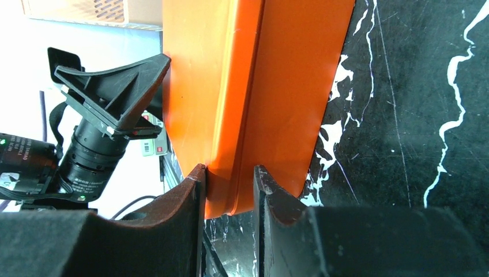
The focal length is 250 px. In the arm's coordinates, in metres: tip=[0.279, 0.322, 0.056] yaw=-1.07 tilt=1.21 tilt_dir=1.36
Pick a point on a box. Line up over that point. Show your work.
Box: at (126, 14)
Going straight down, the gripper lands at: (304, 158)
Gap right in the image: about -0.287 m
Gap up in the image: about 0.151 m
Image right, in the arm's axes = (cos(yaw), sin(yaw)) = (cos(-1.07), sin(-1.07)) = (0.480, -0.877)
Image up, in the arm's axes = (-sin(yaw), cos(yaw)) = (0.877, 0.480)
Move = gap right * image right + gap up * image up = -0.287 * (0.480, -0.877) + 0.151 * (0.877, 0.480) = (-0.005, 0.324) m
New position = tip + move = (0.279, 0.322) + (-0.005, 0.324) = (0.274, 0.646) m
Distance to move = sqrt((-0.005)^2 + 0.324^2) = 0.324 m
Lined up before the move (within 0.02 m)? 0.324 >= 0.02, so no
